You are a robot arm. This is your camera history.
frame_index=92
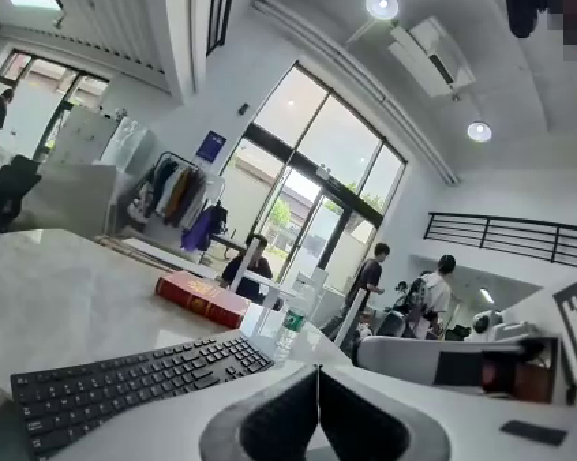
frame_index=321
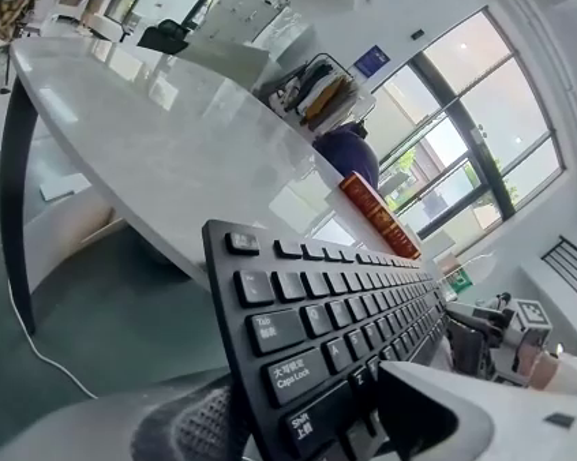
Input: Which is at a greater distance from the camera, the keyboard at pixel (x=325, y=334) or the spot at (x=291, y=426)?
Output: the keyboard at pixel (x=325, y=334)
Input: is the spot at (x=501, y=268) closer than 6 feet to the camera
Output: no
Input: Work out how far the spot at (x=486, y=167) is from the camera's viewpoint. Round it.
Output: around 8 feet
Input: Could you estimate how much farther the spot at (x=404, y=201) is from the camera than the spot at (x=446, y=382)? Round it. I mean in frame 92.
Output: around 14 feet
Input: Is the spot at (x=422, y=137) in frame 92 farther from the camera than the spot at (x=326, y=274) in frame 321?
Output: yes
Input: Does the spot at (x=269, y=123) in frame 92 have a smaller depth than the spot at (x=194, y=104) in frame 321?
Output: no
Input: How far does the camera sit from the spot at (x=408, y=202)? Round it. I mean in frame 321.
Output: around 10 feet
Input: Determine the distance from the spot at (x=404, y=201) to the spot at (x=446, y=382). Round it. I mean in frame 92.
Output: around 16 feet
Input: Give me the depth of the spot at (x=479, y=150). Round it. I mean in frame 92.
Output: around 12 feet
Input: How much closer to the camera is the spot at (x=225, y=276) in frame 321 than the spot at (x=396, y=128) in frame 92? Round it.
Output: 13 feet
